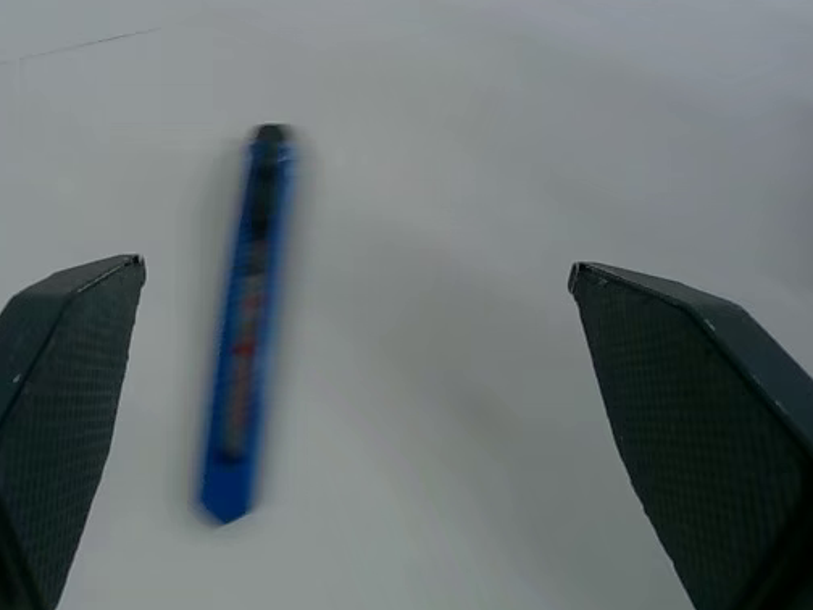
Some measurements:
Looking at the cutter, how wide is it?
16 millimeters
the depth at the cutter?
186 millimeters
